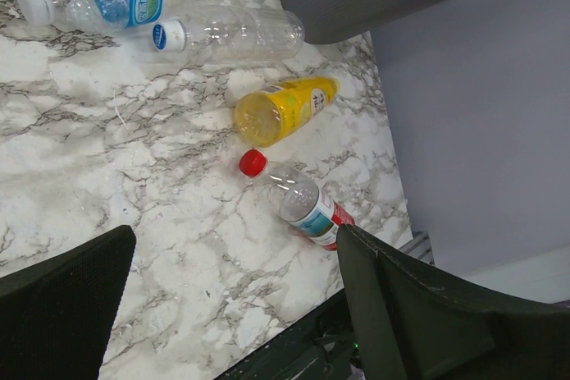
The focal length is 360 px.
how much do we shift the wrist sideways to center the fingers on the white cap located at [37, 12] left 16.2 cm
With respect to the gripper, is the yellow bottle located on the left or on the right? right
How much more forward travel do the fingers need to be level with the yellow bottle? about 24.9 cm
